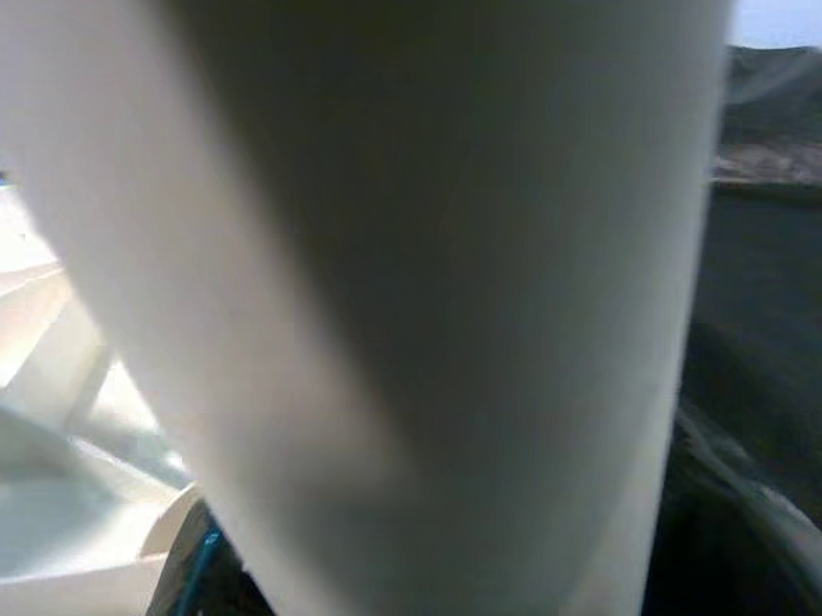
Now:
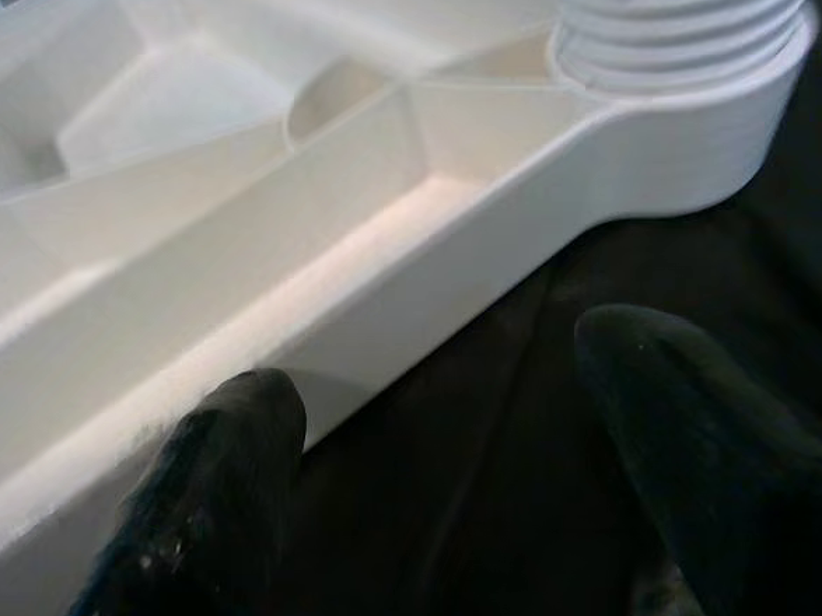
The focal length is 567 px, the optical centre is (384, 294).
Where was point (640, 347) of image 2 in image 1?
on the gripper
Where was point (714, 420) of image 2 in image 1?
on the gripper
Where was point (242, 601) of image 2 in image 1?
on the gripper
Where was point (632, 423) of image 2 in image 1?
on the gripper
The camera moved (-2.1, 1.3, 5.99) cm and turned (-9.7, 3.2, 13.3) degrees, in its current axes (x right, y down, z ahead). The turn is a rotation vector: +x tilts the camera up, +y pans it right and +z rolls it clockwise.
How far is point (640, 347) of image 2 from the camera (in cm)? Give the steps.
Match in image 1: it moves with the camera, so can't triangulate
Depth by eye ≈ 8.1 cm
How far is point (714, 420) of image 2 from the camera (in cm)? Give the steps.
Match in image 1: it moves with the camera, so can't triangulate
Depth by eye ≈ 6.5 cm
